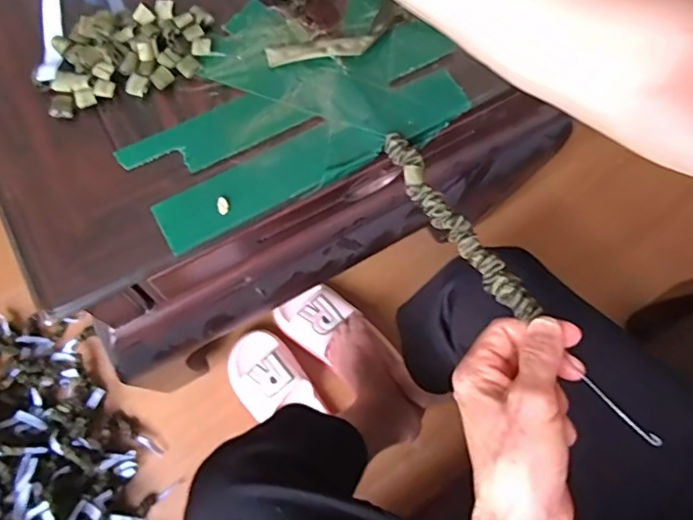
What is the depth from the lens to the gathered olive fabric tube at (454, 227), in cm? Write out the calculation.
Edge pixels: (385, 138), (530, 321)
Actual span across the view: about 16.0 cm
Span in the image = sqrt((530 - 385)^2 + (321 - 138)^2) = 233 px
Focal length: about 540 px
Distance from the camera = focal length * actual span / span in the image = 540 * 16.0 / 233 = 37.1 cm
